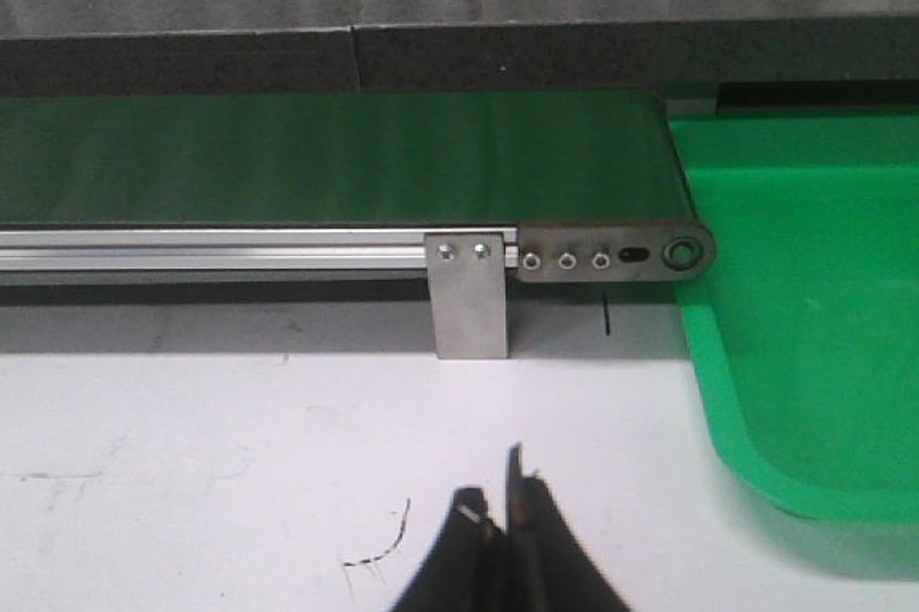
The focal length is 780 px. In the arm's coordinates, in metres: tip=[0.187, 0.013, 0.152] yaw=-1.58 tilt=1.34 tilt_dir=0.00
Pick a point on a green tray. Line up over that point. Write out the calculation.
Green tray: pixel (859, 333)
Spot straight below the gripper: below the picture
Gap right in the picture ≈ 0.163 m
Gap up in the picture ≈ 0.227 m
Picture right, in the arm's axes = (cos(yaw), sin(yaw)) = (cos(-1.58), sin(-1.58)) = (-0.009, -1.000)
Picture up, in the arm's axes = (-sin(yaw), cos(yaw)) = (1.000, -0.009)
Move = gap right * picture right + gap up * picture up = 0.163 * (-0.009, -1.000) + 0.227 * (1.000, -0.009) = (0.226, -0.165) m
New position = tip + move = (0.187, 0.013) + (0.226, -0.165) = (0.413, -0.152) m
Length of the move = sqrt(0.226^2 + (-0.165)^2) = 0.280 m
Lined up before the move (within 0.02 m)? 0.280 >= 0.02, so no
